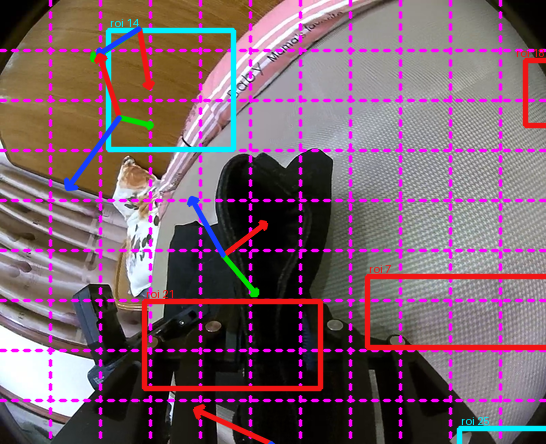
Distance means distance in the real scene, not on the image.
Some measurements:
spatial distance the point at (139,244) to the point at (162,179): 36.5 cm
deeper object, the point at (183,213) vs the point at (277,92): the point at (183,213)
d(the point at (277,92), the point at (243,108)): 12.6 cm
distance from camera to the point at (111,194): 97.0 cm
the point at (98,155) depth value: 68.7 cm
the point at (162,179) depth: 66.8 cm
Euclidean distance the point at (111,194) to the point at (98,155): 34.3 cm
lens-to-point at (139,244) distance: 83.5 cm
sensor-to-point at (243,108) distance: 42.3 cm
